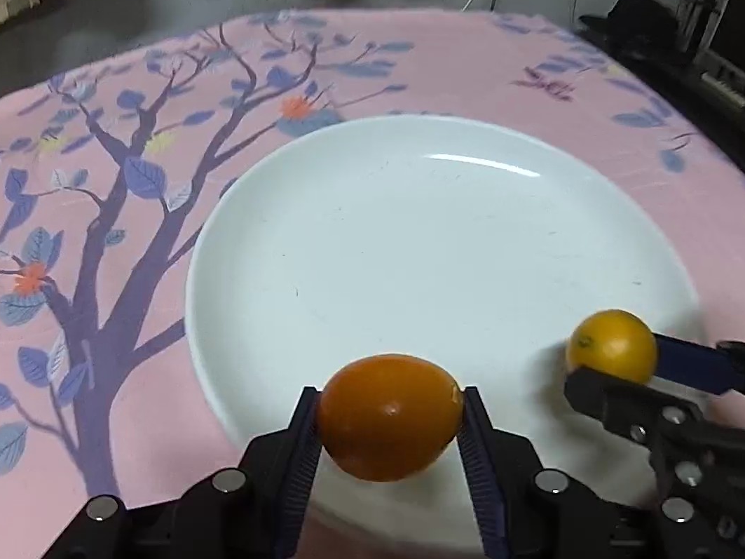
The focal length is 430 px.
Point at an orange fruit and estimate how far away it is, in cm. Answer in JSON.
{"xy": [388, 416], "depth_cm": 10.4}
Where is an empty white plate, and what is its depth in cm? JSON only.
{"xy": [430, 254], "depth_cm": 23.2}
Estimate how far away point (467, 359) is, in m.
0.195
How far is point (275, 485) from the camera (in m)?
0.079
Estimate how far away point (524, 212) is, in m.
0.257
